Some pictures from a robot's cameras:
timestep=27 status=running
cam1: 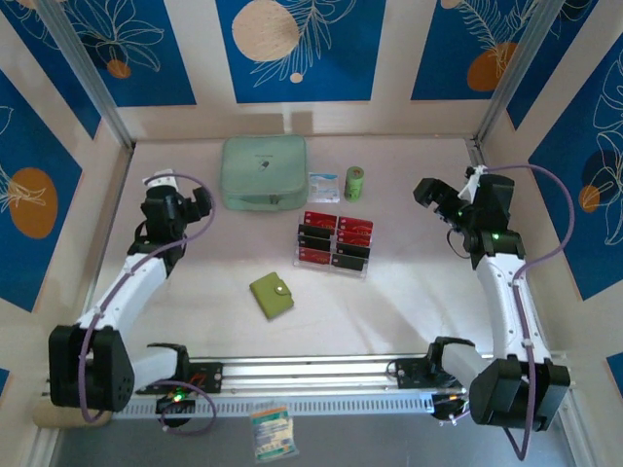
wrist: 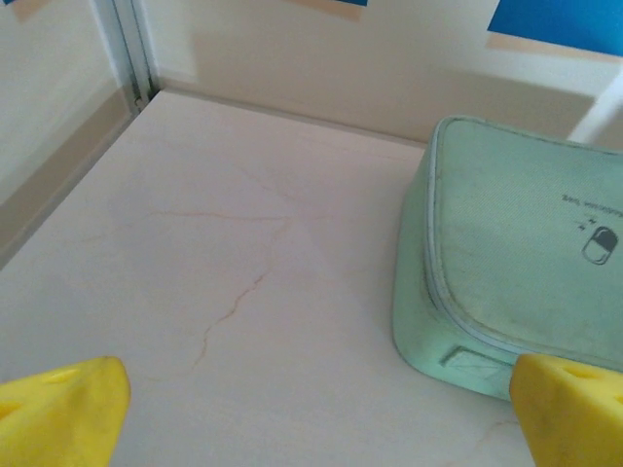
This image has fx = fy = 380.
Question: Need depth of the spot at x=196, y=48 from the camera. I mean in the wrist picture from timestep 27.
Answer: About 46.7 cm.

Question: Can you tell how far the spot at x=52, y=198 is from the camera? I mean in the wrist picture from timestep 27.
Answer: About 36.4 cm.

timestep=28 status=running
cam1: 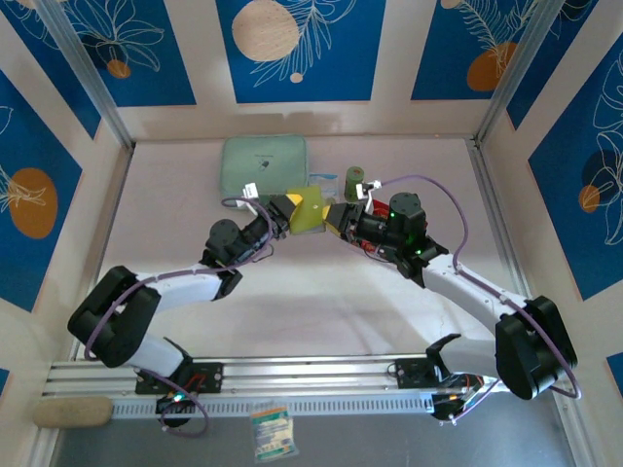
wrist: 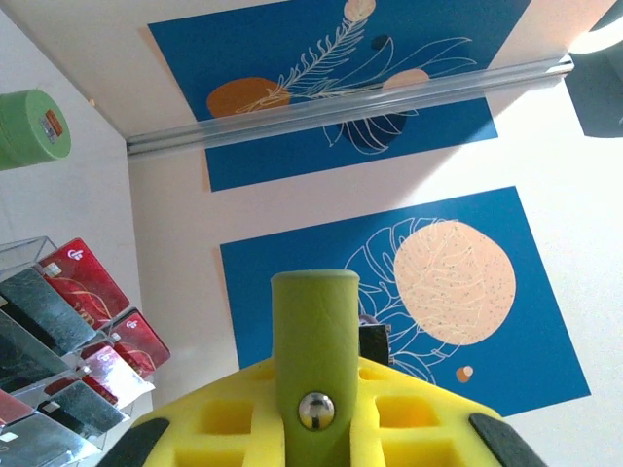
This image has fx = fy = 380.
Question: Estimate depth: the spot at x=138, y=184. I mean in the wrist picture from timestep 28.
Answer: About 76.4 cm.

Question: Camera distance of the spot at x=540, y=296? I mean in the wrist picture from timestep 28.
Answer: About 73.8 cm.

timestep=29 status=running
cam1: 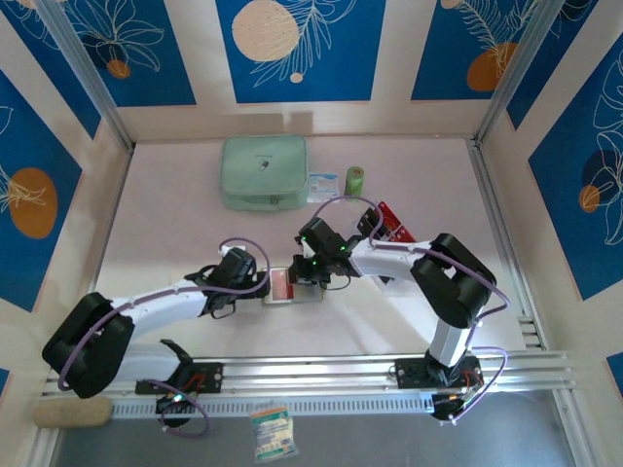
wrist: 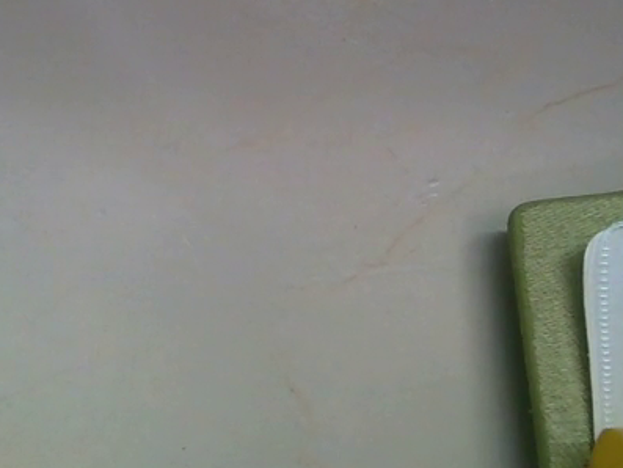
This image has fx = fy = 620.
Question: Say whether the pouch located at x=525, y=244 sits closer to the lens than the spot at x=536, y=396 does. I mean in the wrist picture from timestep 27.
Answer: No.

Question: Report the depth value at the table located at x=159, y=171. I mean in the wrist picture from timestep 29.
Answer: About 9.9 cm.

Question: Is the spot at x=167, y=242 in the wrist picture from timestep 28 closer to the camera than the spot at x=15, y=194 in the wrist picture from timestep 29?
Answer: No.

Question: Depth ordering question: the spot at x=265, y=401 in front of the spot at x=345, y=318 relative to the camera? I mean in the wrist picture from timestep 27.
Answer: Yes.

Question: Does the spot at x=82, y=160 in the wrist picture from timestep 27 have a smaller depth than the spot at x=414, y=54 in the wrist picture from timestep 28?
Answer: Yes.

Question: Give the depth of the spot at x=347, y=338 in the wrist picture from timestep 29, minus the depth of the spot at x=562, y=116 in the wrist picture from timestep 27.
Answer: -32.6 cm.

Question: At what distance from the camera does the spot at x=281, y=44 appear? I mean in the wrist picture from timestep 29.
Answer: About 10.5 cm.

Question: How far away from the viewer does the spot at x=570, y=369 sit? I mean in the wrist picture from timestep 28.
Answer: About 70.3 cm.

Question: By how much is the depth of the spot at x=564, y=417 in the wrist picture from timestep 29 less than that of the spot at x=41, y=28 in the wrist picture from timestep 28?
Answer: 39.3 cm.

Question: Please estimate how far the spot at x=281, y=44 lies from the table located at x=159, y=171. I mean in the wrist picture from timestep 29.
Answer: About 3.0 cm.

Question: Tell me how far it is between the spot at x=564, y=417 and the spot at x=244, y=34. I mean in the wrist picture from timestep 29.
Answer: About 8.0 cm.

